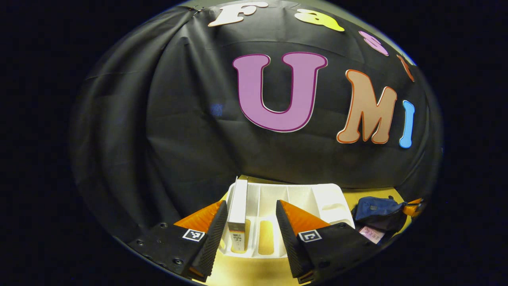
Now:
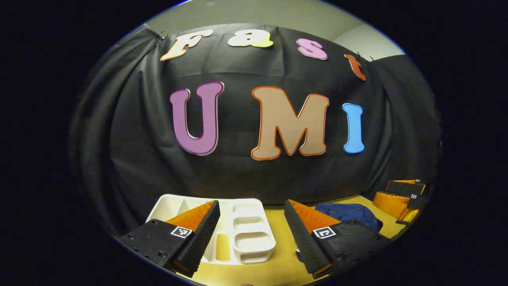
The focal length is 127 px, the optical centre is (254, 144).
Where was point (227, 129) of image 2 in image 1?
[318, 110]
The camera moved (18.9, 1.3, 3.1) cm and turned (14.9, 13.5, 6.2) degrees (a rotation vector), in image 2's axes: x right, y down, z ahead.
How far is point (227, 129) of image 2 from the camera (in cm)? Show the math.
In image 1: (318, 110)
Lens distortion: too large to triangulate
Depth by eye ~ 38.7 cm
